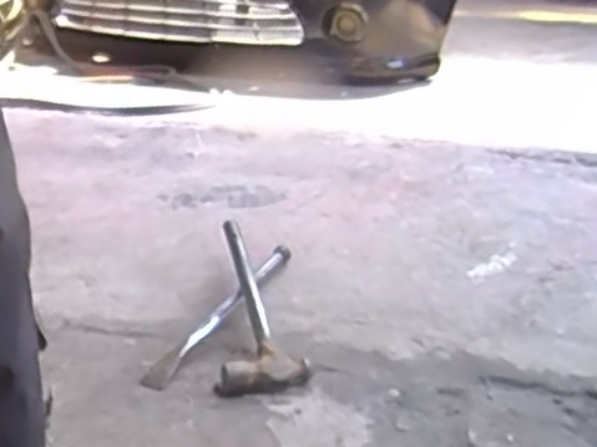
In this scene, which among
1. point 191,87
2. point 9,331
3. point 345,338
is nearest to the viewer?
point 9,331

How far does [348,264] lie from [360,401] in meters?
0.32

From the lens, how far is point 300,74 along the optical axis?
2.29 meters

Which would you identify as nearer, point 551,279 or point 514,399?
point 514,399

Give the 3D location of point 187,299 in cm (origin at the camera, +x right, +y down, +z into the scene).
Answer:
(-17.4, 11.9, 131.9)

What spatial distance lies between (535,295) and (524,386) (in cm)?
20.8

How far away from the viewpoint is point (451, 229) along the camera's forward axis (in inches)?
57.11

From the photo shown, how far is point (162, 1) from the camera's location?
241.4 cm

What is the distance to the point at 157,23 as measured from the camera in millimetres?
2435

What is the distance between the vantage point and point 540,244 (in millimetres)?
1394

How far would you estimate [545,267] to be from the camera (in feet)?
4.36

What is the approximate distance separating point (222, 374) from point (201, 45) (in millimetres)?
1414

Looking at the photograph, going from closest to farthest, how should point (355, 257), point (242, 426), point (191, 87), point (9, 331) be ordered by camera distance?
point (9, 331)
point (242, 426)
point (355, 257)
point (191, 87)

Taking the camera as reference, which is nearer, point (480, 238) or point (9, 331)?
point (9, 331)

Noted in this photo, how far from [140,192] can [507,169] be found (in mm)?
701

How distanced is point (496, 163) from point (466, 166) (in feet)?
0.18

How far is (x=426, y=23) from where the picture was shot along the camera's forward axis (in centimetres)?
249.6

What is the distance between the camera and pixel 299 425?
1.04 meters

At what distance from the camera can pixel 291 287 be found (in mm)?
1337

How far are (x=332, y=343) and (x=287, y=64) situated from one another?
1.24m

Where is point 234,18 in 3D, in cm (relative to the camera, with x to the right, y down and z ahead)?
(-18.1, -58.5, 235.9)

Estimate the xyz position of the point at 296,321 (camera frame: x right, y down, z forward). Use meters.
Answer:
(-0.004, 0.147, 1.263)

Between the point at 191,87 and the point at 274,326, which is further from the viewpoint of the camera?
the point at 191,87
